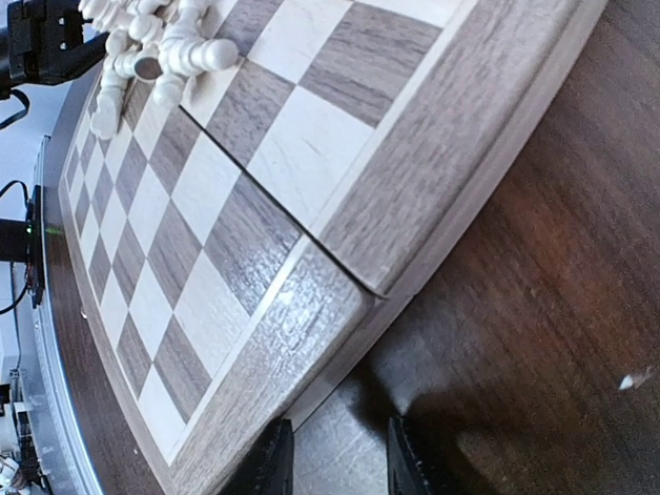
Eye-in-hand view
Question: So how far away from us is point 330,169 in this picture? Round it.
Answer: 4 in, roughly.

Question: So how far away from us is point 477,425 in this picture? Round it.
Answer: 3 in, roughly.

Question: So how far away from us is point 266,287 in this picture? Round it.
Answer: 4 in, roughly.

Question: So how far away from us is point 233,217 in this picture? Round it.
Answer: 5 in, roughly.

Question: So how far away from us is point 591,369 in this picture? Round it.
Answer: 3 in, roughly.

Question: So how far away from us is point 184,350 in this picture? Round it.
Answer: 5 in, roughly.

